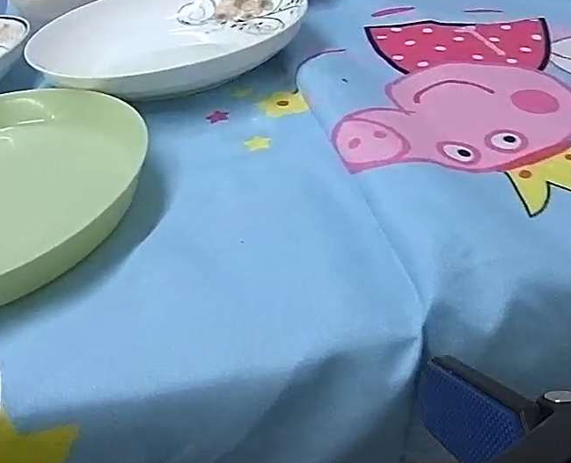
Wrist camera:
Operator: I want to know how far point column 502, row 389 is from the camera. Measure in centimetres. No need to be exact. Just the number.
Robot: 11
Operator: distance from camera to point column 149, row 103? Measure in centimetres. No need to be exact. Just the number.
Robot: 35
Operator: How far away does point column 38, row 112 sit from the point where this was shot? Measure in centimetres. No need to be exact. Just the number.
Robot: 34
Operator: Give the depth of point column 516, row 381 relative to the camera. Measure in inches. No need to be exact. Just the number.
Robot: 8
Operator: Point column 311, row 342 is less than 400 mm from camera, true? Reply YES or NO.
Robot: YES
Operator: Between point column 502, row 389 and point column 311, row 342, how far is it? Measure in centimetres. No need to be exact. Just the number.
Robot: 10
